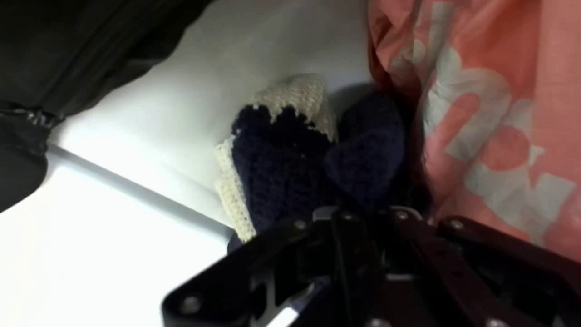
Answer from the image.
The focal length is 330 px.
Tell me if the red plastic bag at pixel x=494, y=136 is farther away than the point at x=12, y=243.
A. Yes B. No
B

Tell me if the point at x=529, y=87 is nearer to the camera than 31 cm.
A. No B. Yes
B

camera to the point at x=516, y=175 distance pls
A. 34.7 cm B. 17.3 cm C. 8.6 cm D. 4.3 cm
B

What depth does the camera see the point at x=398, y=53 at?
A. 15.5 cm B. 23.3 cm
B

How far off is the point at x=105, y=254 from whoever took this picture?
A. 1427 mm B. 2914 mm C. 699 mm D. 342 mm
D

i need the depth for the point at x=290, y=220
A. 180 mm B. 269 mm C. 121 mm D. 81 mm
C

